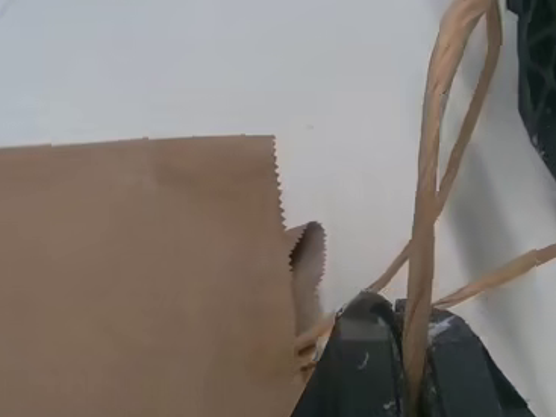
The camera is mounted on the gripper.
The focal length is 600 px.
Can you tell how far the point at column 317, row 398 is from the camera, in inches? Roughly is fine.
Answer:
That's 3 in.
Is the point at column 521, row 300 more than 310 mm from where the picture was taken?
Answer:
no
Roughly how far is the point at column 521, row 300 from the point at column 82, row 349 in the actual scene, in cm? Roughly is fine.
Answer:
Looks like 15 cm.
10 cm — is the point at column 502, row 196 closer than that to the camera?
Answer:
no
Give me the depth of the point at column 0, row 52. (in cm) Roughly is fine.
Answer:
That's 48 cm.
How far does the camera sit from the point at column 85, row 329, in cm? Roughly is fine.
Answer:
It's 12 cm away.
